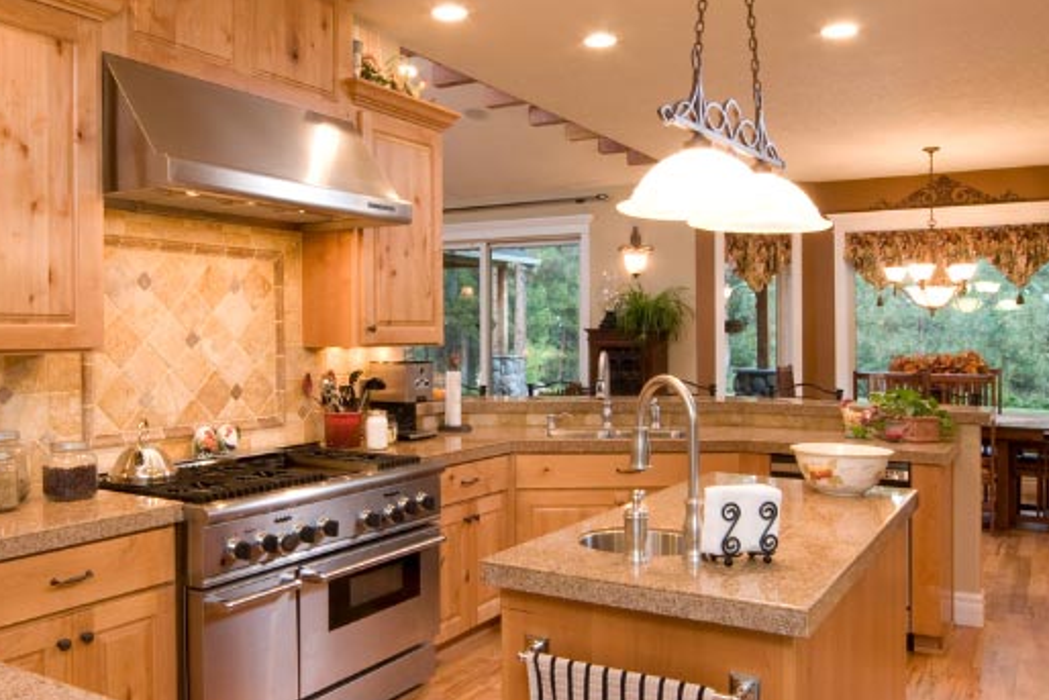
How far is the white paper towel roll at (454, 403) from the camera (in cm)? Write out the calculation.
Edges: (453, 369), (453, 429)
True size ≈ 28.7 cm
Size in pixels = 429 - 369 = 60 px
Focal length ≈ 1010 px
Distance from the camera = focal length * true size / size in pixels = 1010 * 28.7 / 60 = 483.1 cm
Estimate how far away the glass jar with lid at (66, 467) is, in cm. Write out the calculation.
Edges: (68, 441), (68, 501)
True size ≈ 17.6 cm
Size in pixels = 501 - 441 = 60 px
Distance from the camera = focal length * true size / size in pixels = 1010 * 17.6 / 60 = 296.3 cm
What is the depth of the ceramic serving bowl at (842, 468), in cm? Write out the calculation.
Edges: (792, 451), (894, 452)
True size ≈ 28.6 cm
Size in pixels = sqrt((894 - 792)^2 + (452 - 451)^2) = 102 px
Distance from the camera = focal length * true size / size in pixels = 1010 * 28.6 / 102 = 283.2 cm
